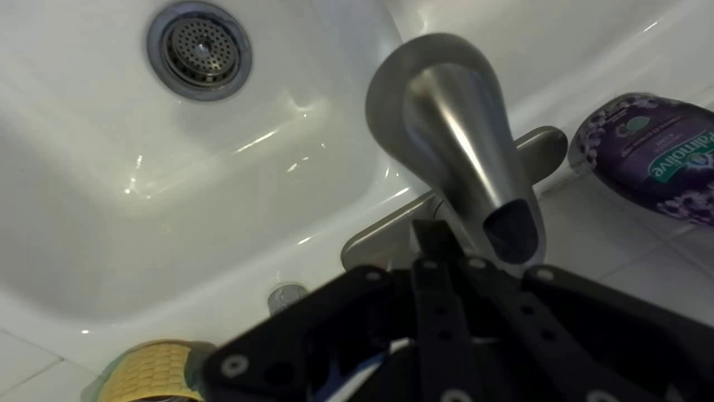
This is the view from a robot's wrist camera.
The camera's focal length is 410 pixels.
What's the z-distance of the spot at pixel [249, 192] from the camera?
around 50.1 centimeters
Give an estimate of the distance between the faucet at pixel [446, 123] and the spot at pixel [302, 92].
around 41.3 centimeters
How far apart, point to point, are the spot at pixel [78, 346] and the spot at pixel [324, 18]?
around 39.3 centimeters
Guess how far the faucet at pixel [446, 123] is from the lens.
around 14.6 centimeters
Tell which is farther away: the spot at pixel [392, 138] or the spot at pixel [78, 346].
the spot at pixel [78, 346]
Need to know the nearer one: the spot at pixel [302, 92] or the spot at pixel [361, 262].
the spot at pixel [361, 262]
